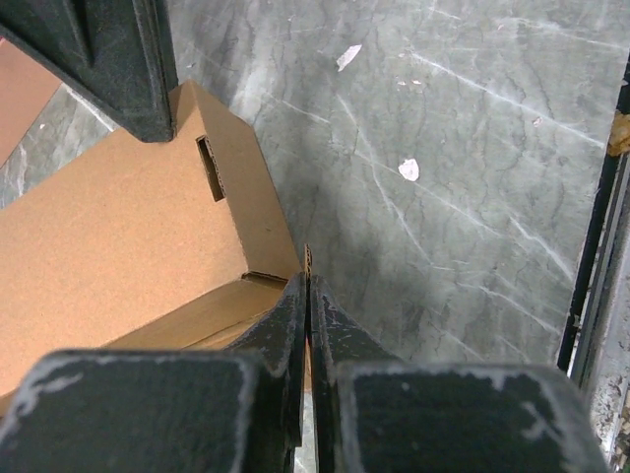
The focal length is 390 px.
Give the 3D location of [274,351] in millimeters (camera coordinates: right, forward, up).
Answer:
(-8, 81, -24)

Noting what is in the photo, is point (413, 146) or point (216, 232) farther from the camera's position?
point (413, 146)

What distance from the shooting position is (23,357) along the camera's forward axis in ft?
0.549

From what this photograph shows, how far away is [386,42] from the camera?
7.52 inches

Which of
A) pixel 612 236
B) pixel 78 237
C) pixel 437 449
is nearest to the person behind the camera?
pixel 437 449

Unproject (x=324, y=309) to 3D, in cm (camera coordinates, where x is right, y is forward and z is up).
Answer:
(0.3, 10.9, -2.0)

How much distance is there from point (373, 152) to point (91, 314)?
0.467ft

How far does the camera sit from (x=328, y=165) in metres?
0.190

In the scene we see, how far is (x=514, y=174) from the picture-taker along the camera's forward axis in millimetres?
158

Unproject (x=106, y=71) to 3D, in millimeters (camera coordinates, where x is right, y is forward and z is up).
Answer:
(-75, 137, 60)

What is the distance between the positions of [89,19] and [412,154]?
0.135 m

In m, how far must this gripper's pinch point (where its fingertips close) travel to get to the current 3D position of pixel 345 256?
0.033

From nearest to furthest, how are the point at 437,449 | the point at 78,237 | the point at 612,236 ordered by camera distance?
the point at 437,449, the point at 612,236, the point at 78,237

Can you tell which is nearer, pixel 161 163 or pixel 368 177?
pixel 161 163

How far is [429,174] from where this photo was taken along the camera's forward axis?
0.171 metres

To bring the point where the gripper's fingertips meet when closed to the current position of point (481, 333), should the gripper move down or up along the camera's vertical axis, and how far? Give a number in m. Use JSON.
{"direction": "down", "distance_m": 0.019}

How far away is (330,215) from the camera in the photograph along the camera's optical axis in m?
0.184

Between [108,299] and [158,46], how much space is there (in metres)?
0.099

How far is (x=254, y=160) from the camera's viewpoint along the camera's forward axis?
0.622ft

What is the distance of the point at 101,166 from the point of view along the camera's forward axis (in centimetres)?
17.1

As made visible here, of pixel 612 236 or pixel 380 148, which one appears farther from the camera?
pixel 380 148

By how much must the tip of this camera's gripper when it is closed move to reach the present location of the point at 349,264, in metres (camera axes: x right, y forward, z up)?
(0.015, 0.027, 0.007)

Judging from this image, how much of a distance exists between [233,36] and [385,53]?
97 millimetres

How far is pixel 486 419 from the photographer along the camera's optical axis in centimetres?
3.2

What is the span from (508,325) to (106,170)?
18.0 centimetres

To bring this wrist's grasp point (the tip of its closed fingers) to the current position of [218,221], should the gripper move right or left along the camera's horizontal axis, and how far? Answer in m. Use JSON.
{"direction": "left", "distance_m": 0.037}

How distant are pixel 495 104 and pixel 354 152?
0.212ft
